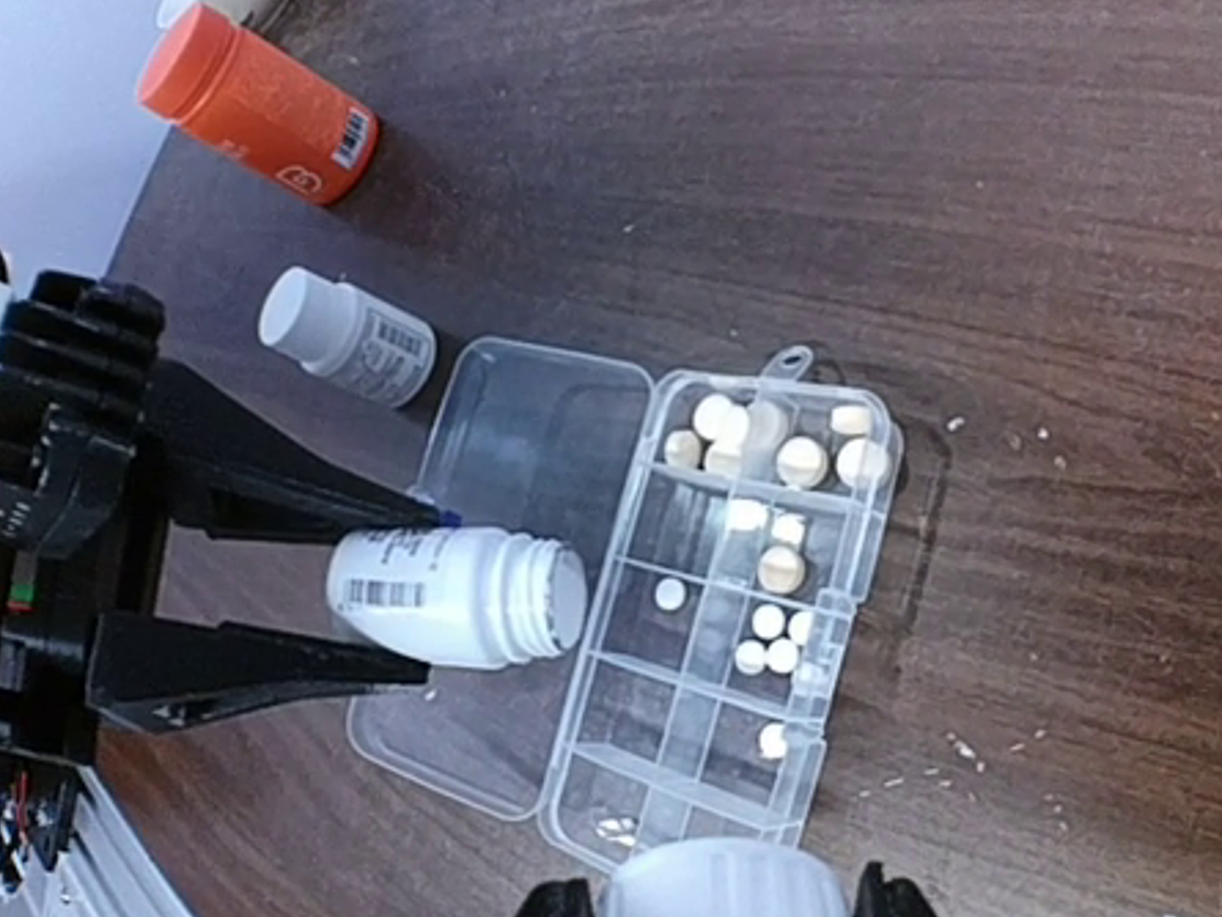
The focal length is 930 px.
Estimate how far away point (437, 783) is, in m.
0.27
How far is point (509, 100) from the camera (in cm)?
35.4
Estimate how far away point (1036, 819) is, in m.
0.18
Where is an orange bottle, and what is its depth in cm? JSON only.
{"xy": [218, 80], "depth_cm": 33.3}
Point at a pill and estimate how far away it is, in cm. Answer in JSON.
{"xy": [803, 465], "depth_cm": 22.6}
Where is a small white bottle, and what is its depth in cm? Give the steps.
Pixel: (358, 341)
Endpoints: (327, 378), (369, 294)
Apparent span = sqrt((369 - 327)**2 + (378 - 294)**2) = 94 px
Physical span ~ 3.2 cm
Depth = focal length * physical span / apparent span = 930 * 3.2 / 94 = 31.7 cm
